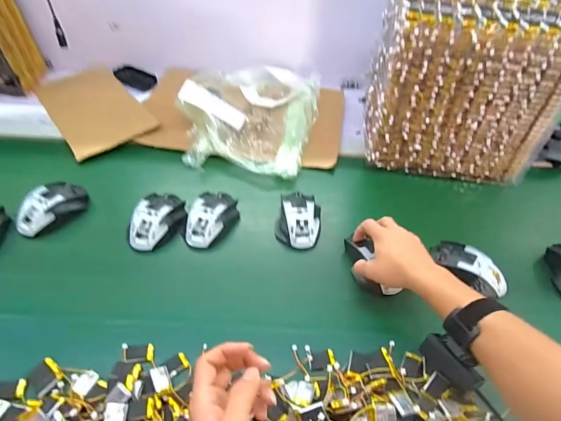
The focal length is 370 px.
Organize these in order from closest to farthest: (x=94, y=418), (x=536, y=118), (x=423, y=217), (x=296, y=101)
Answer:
(x=94, y=418) < (x=536, y=118) < (x=423, y=217) < (x=296, y=101)

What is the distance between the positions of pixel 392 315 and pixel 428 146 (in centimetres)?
34.0

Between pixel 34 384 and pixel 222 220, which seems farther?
pixel 222 220

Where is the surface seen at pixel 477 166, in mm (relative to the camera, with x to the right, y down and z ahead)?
(378, -80, 716)

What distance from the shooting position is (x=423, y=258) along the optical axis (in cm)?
47.0

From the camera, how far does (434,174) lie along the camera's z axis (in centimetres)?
73.7

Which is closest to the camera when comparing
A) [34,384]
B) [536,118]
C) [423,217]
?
[34,384]

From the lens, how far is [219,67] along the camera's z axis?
1026 millimetres

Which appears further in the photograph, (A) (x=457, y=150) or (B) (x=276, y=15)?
(B) (x=276, y=15)

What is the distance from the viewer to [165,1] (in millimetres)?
923

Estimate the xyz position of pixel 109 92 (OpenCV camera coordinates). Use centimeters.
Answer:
(-44.5, -30.2, 100.2)

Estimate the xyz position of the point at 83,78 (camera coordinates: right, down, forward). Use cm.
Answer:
(-50.7, -33.4, 99.8)

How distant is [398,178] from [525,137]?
0.736 feet

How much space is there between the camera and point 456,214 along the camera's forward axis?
0.74m

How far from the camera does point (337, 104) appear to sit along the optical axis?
2.776 feet

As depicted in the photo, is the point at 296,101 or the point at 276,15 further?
the point at 276,15

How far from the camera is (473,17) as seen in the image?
0.59 metres

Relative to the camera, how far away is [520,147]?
68.7 cm

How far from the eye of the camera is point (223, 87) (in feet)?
2.98

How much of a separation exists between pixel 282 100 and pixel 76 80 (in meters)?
0.54

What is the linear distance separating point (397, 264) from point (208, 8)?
2.639ft

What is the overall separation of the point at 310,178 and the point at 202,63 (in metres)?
0.51

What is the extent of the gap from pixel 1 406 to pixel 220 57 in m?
0.89
